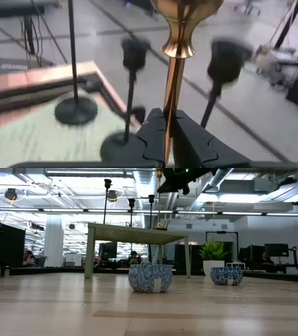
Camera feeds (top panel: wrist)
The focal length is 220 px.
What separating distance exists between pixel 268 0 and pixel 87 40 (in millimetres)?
4857

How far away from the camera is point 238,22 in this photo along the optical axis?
456.6cm

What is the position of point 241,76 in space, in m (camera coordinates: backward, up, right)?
(-2.720, 0.101, 1.165)

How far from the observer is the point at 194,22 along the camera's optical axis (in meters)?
0.083

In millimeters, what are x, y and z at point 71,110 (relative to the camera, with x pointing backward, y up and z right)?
(-340, -41, -123)

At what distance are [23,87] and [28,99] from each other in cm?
5.0

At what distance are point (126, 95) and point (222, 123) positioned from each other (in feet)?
2.954

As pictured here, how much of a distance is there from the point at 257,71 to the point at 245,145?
148.1 centimetres

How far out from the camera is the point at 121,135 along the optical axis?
31.5 centimetres

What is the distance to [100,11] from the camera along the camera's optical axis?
3830 millimetres

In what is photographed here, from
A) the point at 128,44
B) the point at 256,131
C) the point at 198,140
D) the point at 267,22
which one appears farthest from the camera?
the point at 267,22

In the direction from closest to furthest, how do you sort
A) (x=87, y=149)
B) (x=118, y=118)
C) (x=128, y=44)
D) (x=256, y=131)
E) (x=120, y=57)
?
(x=128, y=44) → (x=87, y=149) → (x=118, y=118) → (x=256, y=131) → (x=120, y=57)

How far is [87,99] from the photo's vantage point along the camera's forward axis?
0.363m

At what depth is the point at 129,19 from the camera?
372.3cm

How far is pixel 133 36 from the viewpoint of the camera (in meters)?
3.115

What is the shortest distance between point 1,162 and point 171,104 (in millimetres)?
276

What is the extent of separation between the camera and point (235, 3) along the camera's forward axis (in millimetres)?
5623

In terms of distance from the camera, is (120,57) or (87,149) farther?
(120,57)

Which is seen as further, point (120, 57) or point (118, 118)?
point (120, 57)

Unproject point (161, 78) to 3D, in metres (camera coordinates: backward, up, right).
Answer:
(-2.378, 0.066, 0.130)

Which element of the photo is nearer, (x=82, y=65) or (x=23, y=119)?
(x=23, y=119)

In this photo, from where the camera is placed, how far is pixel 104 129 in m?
0.339

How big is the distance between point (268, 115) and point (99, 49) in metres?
2.010
